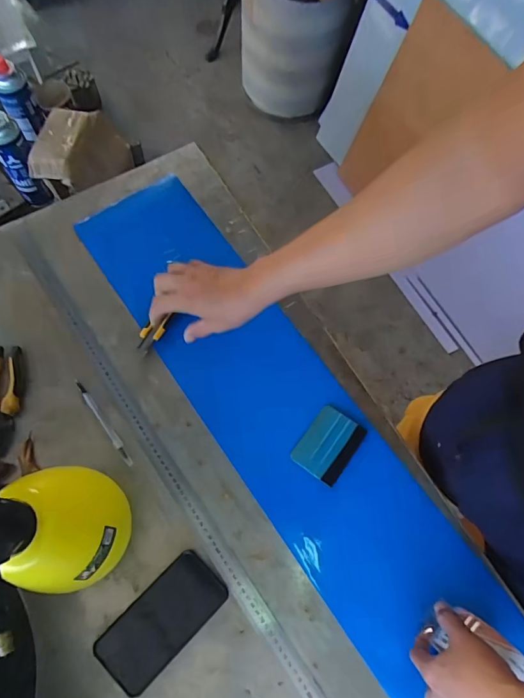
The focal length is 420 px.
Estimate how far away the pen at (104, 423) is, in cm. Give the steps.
Opposite edges: (76, 381), (132, 465)
Actual size across the view ~ 14.4 cm
Apparent size = sqrt((132 - 76)**2 + (465 - 381)**2) = 101 px
Depth = focal length * actual size / apparent size = 420 * 14.4 / 101 = 59.9 cm
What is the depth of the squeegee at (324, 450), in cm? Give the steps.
Opposite edges: (349, 416), (308, 473)
Actual size across the view ~ 10.0 cm
Apparent size = sqrt((349 - 308)**2 + (473 - 416)**2) = 70 px
Depth = focal length * actual size / apparent size = 420 * 10.0 / 70 = 60.0 cm
